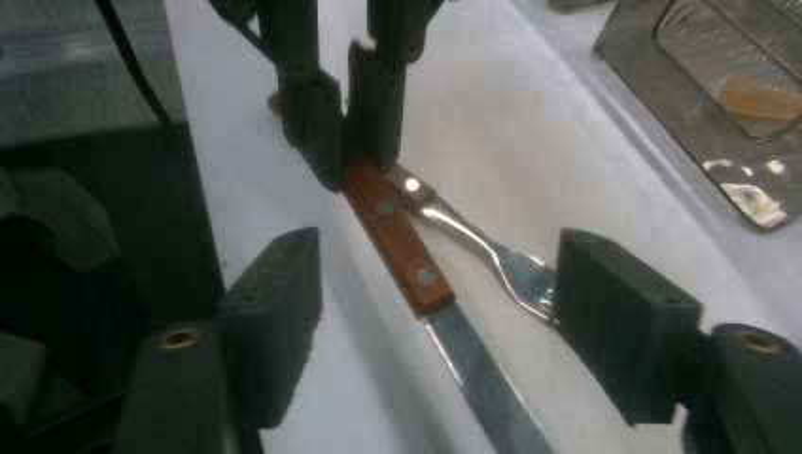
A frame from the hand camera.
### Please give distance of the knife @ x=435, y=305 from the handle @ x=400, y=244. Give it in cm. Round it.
2 cm

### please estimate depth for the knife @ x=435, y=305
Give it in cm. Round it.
12 cm

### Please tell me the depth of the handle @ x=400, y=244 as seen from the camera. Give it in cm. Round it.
13 cm

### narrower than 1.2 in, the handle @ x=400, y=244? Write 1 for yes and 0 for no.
1

